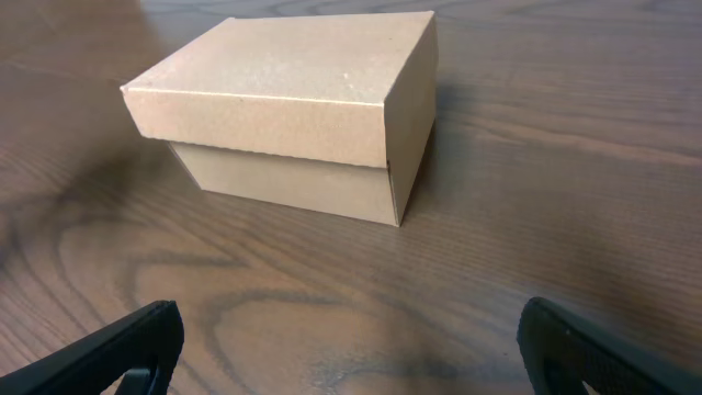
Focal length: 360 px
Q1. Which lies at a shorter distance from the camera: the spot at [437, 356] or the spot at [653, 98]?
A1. spot at [437, 356]

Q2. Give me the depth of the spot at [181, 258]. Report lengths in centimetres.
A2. 28.5

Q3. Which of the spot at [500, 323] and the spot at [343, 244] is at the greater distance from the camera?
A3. spot at [343, 244]

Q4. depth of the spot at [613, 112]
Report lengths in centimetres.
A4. 29.8

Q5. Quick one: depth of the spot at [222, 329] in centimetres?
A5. 23.8

